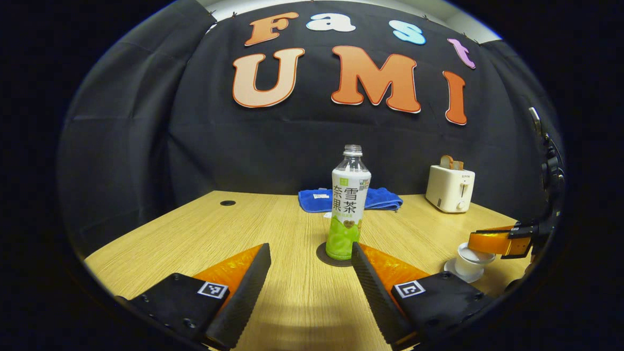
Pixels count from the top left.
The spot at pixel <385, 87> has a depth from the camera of 56.9 cm.
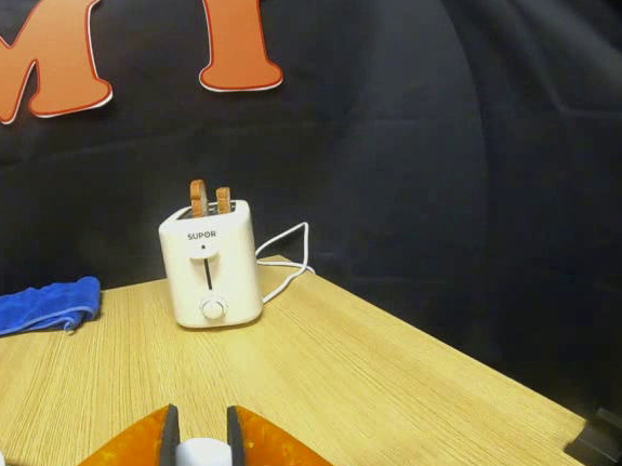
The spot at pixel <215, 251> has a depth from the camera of 40.1 cm.
